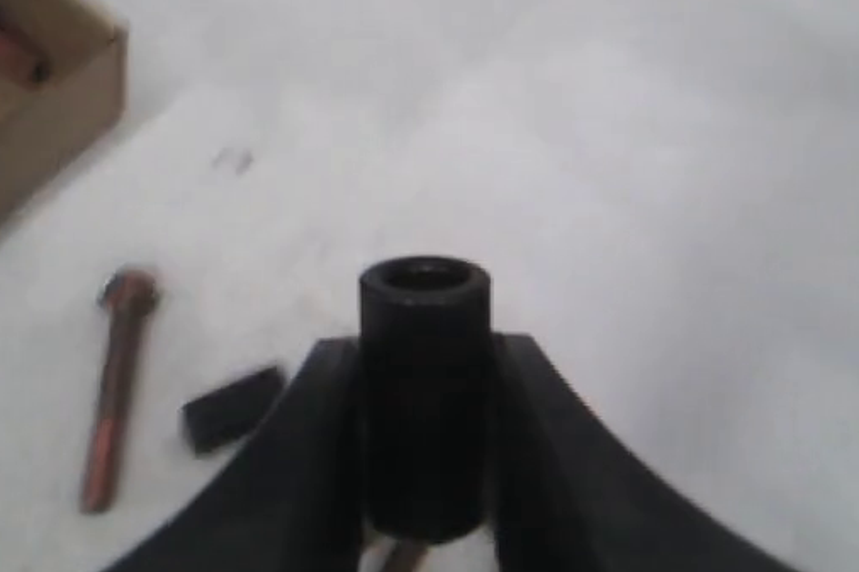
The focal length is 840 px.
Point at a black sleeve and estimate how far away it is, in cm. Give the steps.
Location: (425, 338)
Edge pixels: (426, 257), (426, 543)
Size in the image = 543 − 257 = 286 px
Physical size ≈ 3.8 cm
Distance = focal length × physical size ÷ size in the image = 840 × 3.8 ÷ 286 = 11.2 cm
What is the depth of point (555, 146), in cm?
44.7
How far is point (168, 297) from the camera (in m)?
0.325
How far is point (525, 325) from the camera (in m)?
0.369
